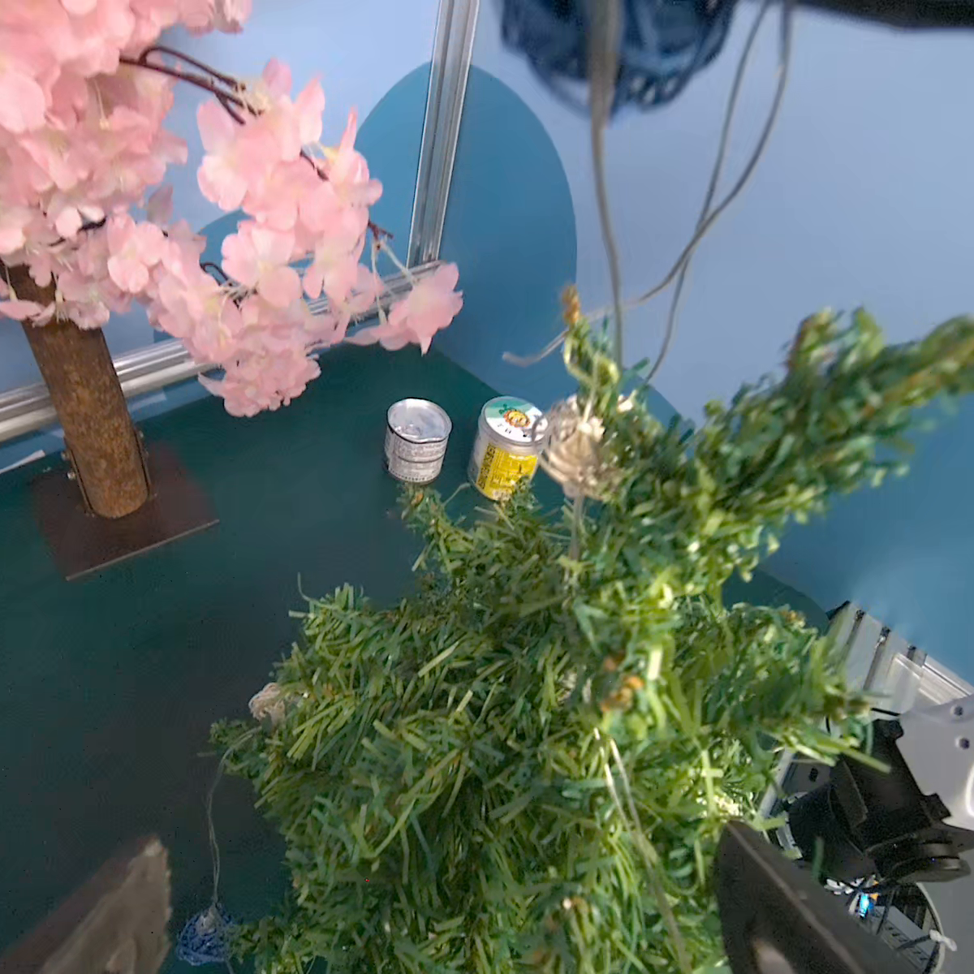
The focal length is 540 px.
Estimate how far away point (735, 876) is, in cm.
8.3
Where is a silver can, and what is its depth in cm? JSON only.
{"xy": [417, 420], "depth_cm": 62.0}
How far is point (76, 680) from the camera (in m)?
0.430
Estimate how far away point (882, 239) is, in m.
0.498
